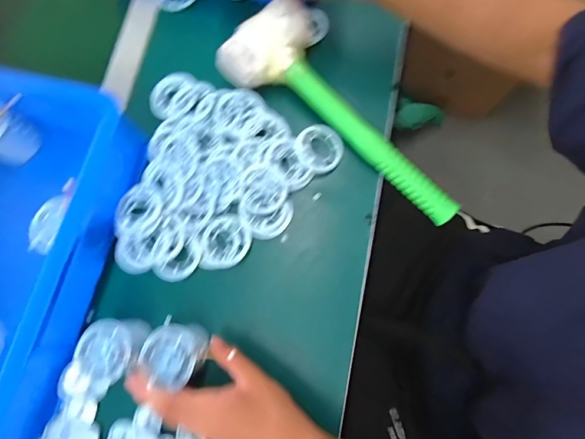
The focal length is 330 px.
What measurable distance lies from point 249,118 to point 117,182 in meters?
0.173

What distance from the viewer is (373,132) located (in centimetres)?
39.1

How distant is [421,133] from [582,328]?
1.007m

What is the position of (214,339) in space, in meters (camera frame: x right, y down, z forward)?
(-0.081, 0.125, 0.345)

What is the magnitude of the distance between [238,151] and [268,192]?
62mm

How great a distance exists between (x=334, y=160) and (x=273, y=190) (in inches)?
3.35

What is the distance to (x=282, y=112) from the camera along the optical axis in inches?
17.85

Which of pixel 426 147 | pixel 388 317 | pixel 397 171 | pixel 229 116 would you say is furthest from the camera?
pixel 426 147

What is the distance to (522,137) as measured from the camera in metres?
1.058

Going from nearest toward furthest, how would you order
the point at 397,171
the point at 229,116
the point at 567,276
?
the point at 567,276, the point at 397,171, the point at 229,116

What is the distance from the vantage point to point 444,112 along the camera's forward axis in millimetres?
1106

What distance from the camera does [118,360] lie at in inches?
13.09

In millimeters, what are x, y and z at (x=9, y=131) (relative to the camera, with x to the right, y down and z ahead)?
(-348, -109, 415)

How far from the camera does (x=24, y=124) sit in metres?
0.423

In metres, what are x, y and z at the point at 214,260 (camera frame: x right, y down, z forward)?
(-0.091, 0.048, 0.390)

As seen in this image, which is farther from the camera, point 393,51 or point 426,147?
point 426,147

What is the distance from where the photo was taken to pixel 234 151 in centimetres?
40.3

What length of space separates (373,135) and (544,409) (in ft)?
1.028

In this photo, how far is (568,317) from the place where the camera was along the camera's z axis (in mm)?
277

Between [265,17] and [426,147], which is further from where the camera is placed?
[426,147]

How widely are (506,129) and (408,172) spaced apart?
3.011 ft

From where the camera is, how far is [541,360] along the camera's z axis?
30.3 centimetres
